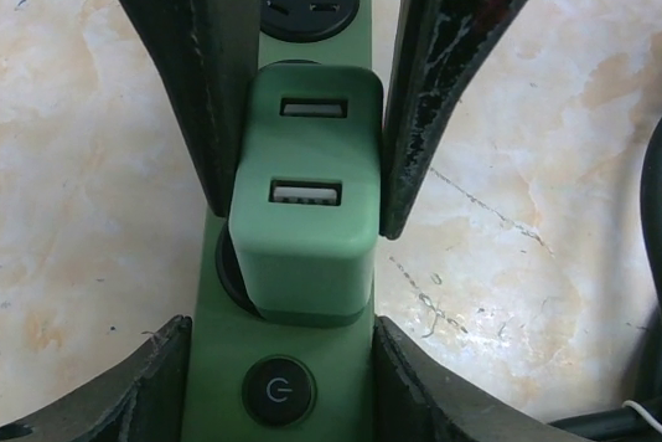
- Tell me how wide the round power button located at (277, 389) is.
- 0.6 in
